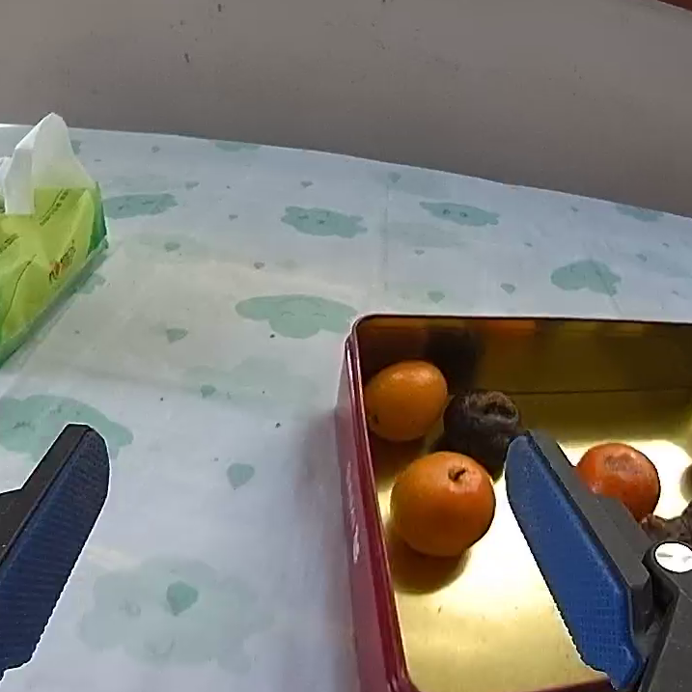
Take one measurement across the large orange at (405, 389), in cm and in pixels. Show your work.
Real size ≈ 3.6 cm
Edge pixels: (405, 360), (405, 440)
Size in the image = 440 − 360 = 80 px
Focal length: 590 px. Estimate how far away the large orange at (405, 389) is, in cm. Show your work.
Distance = focal length × real size ÷ size in the image = 590 × 3.6 ÷ 80 = 26.6 cm
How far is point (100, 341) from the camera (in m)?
0.310
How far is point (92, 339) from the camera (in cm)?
30.9
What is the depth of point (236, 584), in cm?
19.5
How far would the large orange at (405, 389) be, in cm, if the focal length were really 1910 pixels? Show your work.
Distance = focal length × real size ÷ size in the image = 1910 × 3.6 ÷ 80 = 86.0 cm
